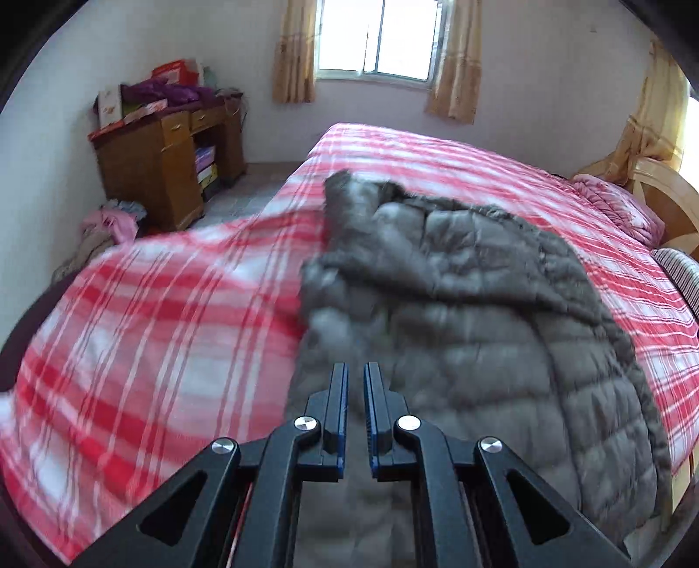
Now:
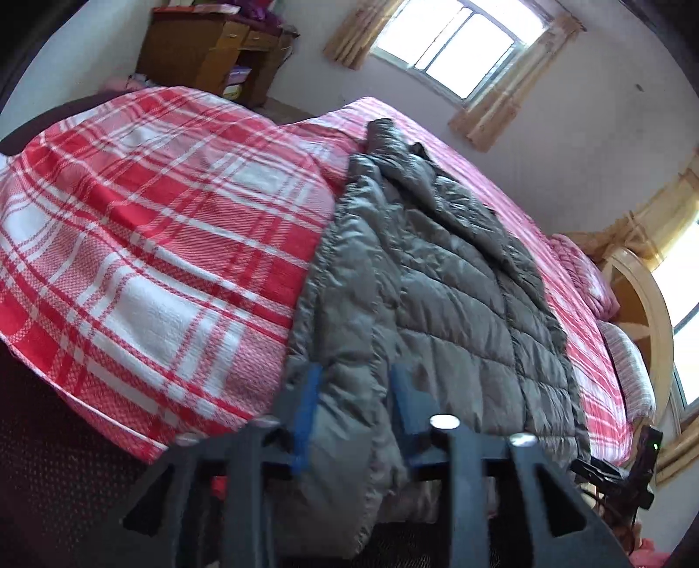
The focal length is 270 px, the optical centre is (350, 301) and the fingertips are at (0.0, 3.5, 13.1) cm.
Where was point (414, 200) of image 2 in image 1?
[400, 293]
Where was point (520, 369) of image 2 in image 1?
[575, 447]
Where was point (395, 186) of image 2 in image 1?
[370, 287]
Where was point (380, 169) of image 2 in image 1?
[344, 275]
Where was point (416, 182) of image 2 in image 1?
[392, 270]
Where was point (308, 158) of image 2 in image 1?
[254, 303]
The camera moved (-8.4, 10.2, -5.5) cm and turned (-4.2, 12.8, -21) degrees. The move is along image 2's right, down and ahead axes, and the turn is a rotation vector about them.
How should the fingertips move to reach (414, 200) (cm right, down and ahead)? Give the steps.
Match in image 1: (400, 293)
Lens distortion: too large to triangulate
Depth by eye ≈ 31.1 cm
Right of the camera ≈ 7.9 cm
Down from the camera ≈ -12.4 cm
Offset = (right, down, depth) - fingertips = (7.9, -12.4, 31.1) - (0.0, 3.5, 13.1) = (7.9, -15.9, 18.0) cm
If I closed now, would that point be between the fingertips? no
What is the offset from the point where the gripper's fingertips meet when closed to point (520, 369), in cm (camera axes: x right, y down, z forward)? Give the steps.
Match in image 1: (575, 447)
Lens distortion: too large to triangulate
Depth by eye ≈ 24.7 cm
Right of the camera ≈ 18.7 cm
Down from the camera ≈ 7.5 cm
Offset = (right, down, depth) - fingertips = (18.7, 7.5, 24.7) - (0.0, 3.5, 13.1) = (18.7, 4.0, 11.6) cm
If I closed now, would that point be between the fingertips? no
